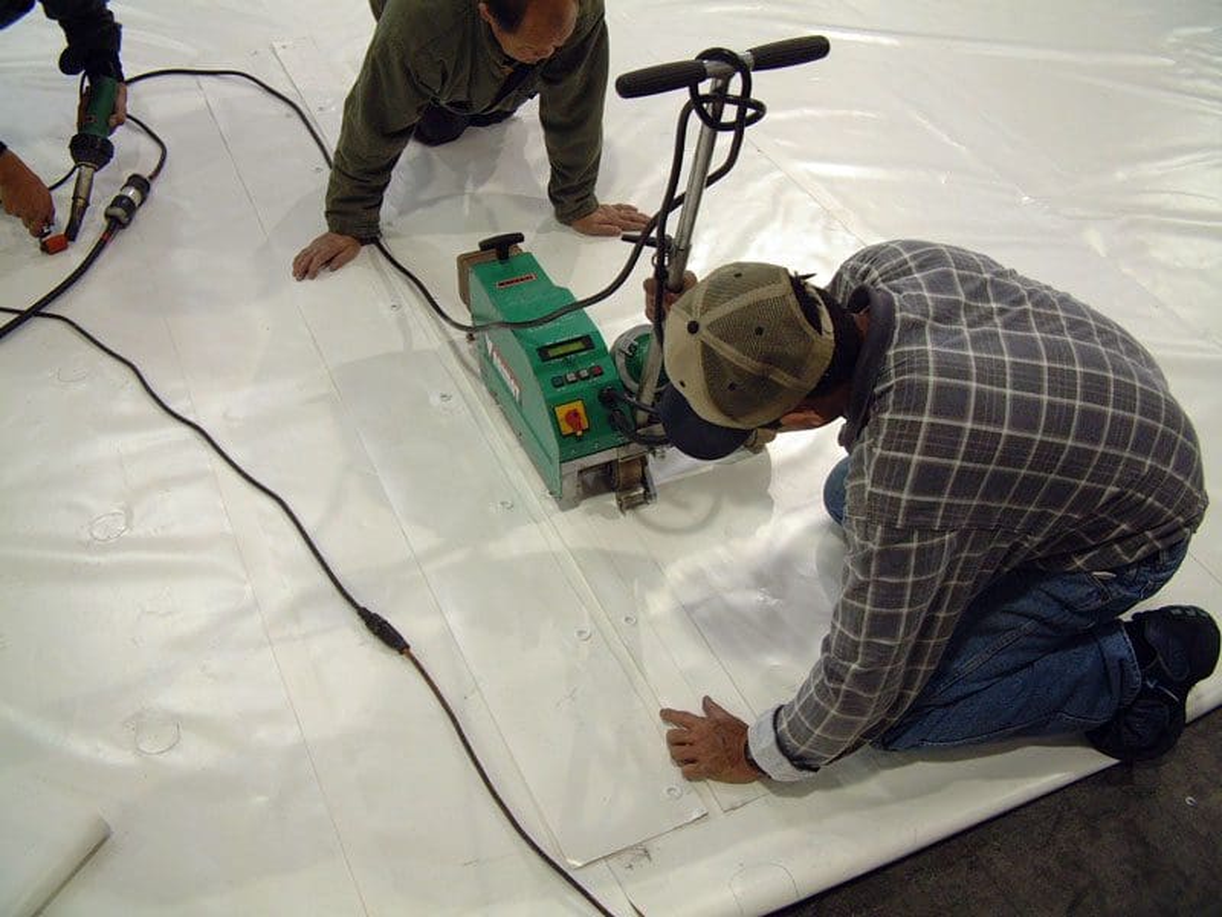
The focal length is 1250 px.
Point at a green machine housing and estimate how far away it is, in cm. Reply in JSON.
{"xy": [550, 378], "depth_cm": 196.3}
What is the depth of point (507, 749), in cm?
183.9
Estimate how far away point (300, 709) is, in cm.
186.1
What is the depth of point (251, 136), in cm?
274.4
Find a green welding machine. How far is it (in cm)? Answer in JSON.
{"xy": [555, 329], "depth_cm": 201.8}
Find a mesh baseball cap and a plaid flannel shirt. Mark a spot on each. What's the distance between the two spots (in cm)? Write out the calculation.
Mesh baseball cap: at (740, 356), depth: about 153.2 cm
Plaid flannel shirt: at (975, 476), depth: about 154.9 cm
Offset in the image plane: about 32.8 cm
Depth offset = 154.9 - 153.2 = 1.7 cm
Straight-line distance = sqrt(offset in the image plane^2 + depth offset^2) = sqrt(32.8^2 + 1.7^2) = 32.8 cm
